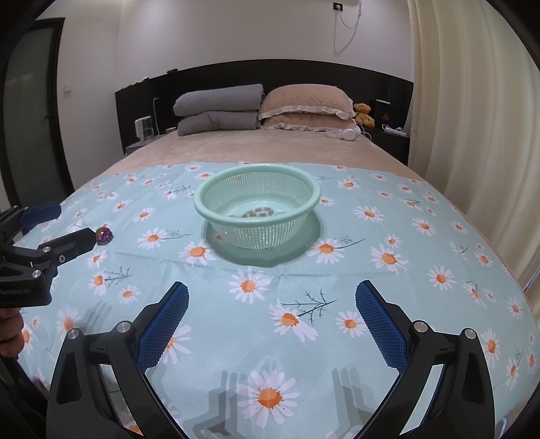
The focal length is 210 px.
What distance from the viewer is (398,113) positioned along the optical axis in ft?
4.675

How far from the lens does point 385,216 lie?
38.5 cm

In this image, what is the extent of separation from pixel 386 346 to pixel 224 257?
270 millimetres

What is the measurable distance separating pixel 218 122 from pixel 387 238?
132.4 cm

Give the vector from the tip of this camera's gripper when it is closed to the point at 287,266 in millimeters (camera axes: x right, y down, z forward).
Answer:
(26, 23, 162)

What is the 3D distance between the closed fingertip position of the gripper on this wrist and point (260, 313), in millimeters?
124

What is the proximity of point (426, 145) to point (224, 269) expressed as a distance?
5.216ft

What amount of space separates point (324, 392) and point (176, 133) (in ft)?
5.470

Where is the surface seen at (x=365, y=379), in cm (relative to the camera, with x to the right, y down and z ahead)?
(9.8, 15.7, 15.0)

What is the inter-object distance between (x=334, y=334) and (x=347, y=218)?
241 mm

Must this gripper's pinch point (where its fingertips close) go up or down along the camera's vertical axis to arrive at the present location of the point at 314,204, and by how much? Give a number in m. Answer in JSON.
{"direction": "up", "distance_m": 0.065}

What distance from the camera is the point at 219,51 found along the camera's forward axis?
4.341 feet

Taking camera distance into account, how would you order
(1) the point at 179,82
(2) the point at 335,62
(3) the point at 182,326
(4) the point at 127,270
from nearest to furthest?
(3) the point at 182,326, (4) the point at 127,270, (2) the point at 335,62, (1) the point at 179,82

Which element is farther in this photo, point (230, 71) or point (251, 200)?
point (230, 71)

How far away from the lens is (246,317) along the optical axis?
0.226 m

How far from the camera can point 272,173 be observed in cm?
41.8

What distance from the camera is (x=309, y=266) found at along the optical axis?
0.946ft

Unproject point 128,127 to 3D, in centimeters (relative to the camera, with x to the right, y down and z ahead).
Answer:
(-152.8, -105.7, 169.0)

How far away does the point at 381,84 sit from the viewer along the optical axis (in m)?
1.326

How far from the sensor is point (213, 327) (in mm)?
212

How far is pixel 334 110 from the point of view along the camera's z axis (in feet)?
3.878

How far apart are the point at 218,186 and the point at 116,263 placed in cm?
24.0

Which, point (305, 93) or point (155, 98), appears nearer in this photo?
point (305, 93)

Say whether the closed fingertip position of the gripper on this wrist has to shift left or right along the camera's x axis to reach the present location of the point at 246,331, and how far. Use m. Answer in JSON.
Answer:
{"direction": "left", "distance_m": 0.026}

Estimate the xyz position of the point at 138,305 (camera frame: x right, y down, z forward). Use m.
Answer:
(-0.175, 0.109, 0.224)

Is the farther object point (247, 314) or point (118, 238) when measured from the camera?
point (118, 238)

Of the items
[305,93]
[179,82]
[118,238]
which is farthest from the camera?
[179,82]
